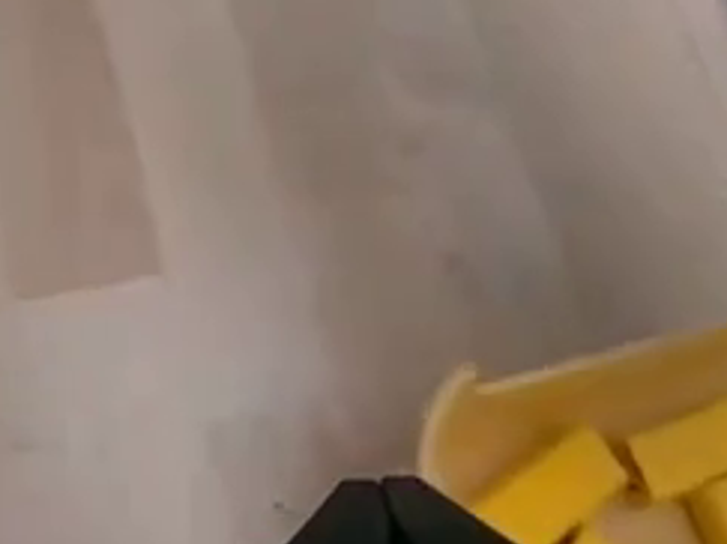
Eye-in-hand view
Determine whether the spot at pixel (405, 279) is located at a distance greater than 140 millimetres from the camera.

Yes

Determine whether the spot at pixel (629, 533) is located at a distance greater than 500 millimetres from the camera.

No

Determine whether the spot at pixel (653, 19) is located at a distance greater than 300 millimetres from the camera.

Yes

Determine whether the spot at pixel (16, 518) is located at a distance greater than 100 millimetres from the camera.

Yes

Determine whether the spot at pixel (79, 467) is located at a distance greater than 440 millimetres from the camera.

No

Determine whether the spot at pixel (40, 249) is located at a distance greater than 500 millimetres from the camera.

No

